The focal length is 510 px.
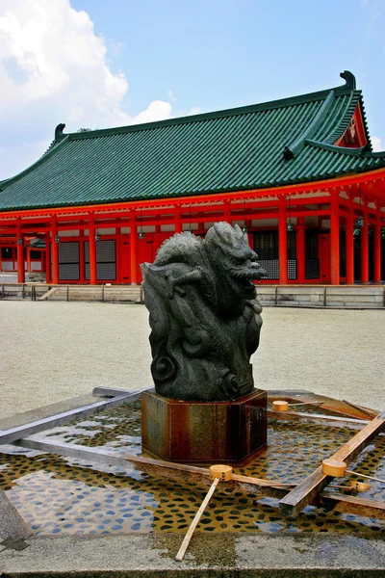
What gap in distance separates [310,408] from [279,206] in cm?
1286

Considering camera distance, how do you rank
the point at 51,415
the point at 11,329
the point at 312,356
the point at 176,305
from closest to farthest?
the point at 176,305 < the point at 51,415 < the point at 312,356 < the point at 11,329

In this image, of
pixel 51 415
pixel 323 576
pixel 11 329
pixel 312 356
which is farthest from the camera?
pixel 11 329

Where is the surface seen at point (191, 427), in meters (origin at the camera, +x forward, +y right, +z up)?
(3.32, -0.01, -0.90)

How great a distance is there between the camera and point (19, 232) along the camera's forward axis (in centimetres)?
2281

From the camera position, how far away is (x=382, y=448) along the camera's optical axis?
12.1 ft

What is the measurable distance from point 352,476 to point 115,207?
56.3 feet

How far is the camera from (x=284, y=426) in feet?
13.9

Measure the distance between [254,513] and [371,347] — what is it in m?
6.08

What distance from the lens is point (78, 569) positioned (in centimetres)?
209

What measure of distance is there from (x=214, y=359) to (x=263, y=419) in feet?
1.96

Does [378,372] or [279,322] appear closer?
[378,372]

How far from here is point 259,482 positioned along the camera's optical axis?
9.04ft

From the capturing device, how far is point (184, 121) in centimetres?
2408

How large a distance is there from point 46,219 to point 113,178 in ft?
12.4

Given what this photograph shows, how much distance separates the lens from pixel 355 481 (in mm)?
3094

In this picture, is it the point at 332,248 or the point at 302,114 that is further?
the point at 302,114

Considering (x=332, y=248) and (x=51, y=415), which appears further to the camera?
(x=332, y=248)

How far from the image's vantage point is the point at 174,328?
3.52m

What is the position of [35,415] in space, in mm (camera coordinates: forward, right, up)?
(4445, -1375, -1106)

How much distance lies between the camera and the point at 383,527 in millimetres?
2516

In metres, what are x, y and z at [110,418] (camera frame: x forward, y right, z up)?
(4.52, -0.73, -1.15)

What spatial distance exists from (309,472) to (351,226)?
15.3 meters
